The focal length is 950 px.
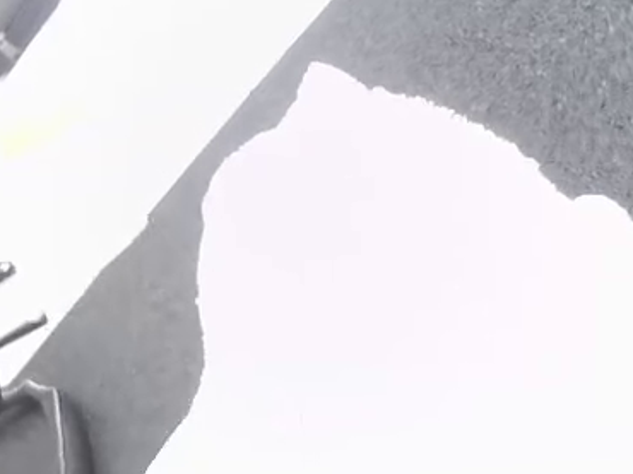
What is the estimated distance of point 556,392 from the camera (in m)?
0.22

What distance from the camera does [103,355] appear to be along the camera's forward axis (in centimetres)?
43.8

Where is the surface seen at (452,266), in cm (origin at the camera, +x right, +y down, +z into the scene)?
(4.2, 0.9, 29.1)

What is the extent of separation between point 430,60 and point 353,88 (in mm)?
42

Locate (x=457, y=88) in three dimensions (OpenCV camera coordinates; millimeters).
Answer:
(51, -53, 336)

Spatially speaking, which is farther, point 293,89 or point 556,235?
point 293,89

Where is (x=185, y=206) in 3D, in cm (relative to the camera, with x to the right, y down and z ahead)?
(-6.2, -1.4, 44.6)

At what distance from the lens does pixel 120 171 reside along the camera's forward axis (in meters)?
0.54

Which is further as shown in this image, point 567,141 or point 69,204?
point 69,204

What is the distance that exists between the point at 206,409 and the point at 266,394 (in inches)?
1.24

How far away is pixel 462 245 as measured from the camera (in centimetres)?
29.2

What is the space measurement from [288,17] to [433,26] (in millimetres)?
131

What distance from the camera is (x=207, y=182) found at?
0.44 meters

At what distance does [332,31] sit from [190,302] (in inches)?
5.36

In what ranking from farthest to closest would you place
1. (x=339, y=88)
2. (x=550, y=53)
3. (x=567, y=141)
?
(x=339, y=88), (x=550, y=53), (x=567, y=141)

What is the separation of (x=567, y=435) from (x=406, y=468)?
5.0 centimetres

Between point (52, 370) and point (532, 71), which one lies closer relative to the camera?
point (532, 71)

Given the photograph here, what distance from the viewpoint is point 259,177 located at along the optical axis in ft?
1.33

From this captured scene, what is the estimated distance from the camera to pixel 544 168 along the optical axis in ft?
0.94

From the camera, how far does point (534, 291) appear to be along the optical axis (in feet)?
0.81

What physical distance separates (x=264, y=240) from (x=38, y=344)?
0.625ft

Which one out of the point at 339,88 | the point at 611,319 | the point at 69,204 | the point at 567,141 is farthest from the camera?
the point at 69,204

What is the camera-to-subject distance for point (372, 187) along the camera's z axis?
0.34 m
